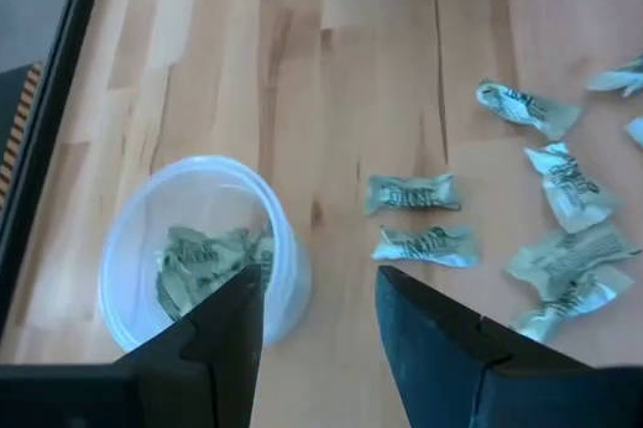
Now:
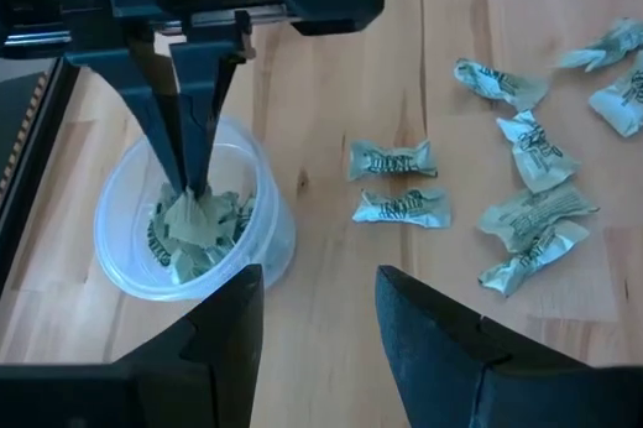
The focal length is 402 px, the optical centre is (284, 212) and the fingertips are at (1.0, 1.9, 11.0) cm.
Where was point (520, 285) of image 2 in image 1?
[555, 335]
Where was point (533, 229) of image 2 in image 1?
[570, 274]
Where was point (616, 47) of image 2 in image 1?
out of view
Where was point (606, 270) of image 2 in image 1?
out of view
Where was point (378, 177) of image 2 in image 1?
[398, 212]
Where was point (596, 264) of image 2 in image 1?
[640, 315]
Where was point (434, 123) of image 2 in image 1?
[456, 151]
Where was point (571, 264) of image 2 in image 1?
[612, 312]
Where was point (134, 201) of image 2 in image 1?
[138, 245]
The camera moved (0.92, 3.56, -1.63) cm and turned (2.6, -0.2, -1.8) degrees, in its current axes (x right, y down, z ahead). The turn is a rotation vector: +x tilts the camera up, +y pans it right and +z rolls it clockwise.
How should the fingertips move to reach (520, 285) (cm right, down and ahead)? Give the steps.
Same point in image 1: (555, 335)
Lens distortion: small
Corrected for the turn = (555, 335) rotated by (-2.6, 0.2, 1.8) degrees = (557, 364)
Disparity in y = 364 - 285 = 79 px
Pixels from centre = 364 - 212 = 152 px
Depth = (focal length * move down - pixels from centre * move ahead) / disparity = (402 * 3.56 - 152 * (-1.63)) / 79 = (1431.12 - (-247.76)) / 79 = 1678.88 / 79 = 21.3 cm
Right of the camera = (x - centre x) * depth / focal length = (520 - 284) * 21.3 / 402 = 12.5 cm
Down from the camera = (y - centre y) * depth / focal length = (285 - 212) * 21.3 / 402 = 3.9 cm
Offset = (right, down, depth) - fingertips = (12.5, 3.9, 21.3) - (1.0, 1.9, 11.0) = (11.5, 2.0, 10.3) cm
Between the fingers? no
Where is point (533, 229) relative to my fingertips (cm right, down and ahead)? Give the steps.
Same point in image 1: (570, 274)
Lens distortion: small
Corrected for the turn = (570, 274) rotated by (-2.6, 0.2, 1.8) degrees = (572, 302)
Disparity in y = 302 - 229 = 73 px
Pixels from centre = 302 - 212 = 90 px
Depth = (focal length * move down - pixels from centre * move ahead) / disparity = (402 * 3.56 - 90 * (-1.63)) / 73 = (1431.12 - (-146.7)) / 73 = 1577.82 / 73 = 21.6 cm
Right of the camera = (x - centre x) * depth / focal length = (533 - 284) * 21.6 / 402 = 13.4 cm
Down from the camera = (y - centre y) * depth / focal length = (229 - 212) * 21.6 / 402 = 0.9 cm
Offset = (right, down, depth) - fingertips = (13.4, 0.9, 21.6) - (1.0, 1.9, 11.0) = (12.4, -1.0, 10.6) cm
Between the fingers? no
